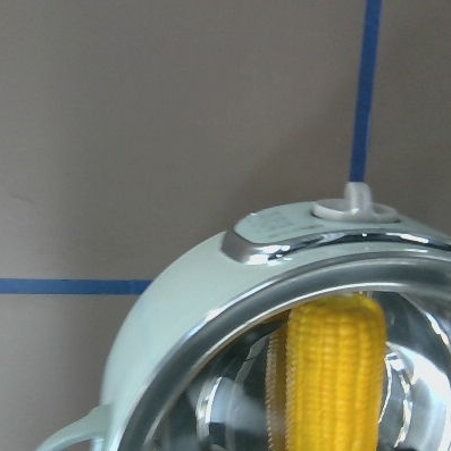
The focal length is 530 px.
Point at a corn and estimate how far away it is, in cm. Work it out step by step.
Location: (335, 332)
Endpoints: (286, 415), (377, 424)
Apparent span = sqrt((377 - 286)^2 + (424 - 415)^2) = 91 px
Actual span ≈ 4.4 cm
Distance from the camera = focal length * actual span / apparent span = 530 * 4.4 / 91 = 25.6 cm
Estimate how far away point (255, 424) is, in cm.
30.8
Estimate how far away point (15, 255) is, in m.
0.318
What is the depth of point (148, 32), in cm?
29.6
